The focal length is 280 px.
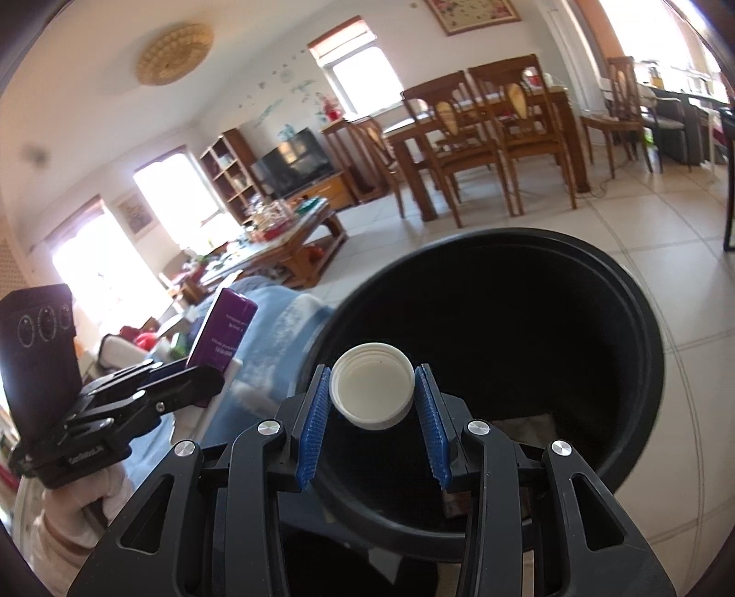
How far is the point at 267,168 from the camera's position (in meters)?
3.669

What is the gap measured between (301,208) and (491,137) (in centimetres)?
167.0

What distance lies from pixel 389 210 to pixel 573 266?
2.784m

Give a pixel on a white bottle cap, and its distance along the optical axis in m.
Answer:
(372, 385), 0.112 m

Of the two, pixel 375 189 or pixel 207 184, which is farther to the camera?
pixel 207 184

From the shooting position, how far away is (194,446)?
0.069 meters

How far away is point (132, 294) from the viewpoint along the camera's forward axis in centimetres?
279.7

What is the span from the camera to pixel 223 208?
4.196m

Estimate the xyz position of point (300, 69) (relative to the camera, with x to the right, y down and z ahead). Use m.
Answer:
(-0.934, -3.225, 2.758)

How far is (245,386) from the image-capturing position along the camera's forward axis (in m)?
0.296

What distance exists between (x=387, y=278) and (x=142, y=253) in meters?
4.180

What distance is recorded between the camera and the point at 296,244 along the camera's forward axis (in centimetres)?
211.1

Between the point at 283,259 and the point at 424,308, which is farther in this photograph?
the point at 283,259

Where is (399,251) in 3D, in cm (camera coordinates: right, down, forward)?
(21.8, -40.4, 203.8)

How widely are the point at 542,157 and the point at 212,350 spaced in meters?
3.151

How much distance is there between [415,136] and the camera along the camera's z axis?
5.518ft

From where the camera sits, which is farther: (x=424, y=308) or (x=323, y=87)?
(x=323, y=87)

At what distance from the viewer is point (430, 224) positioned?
2135 mm
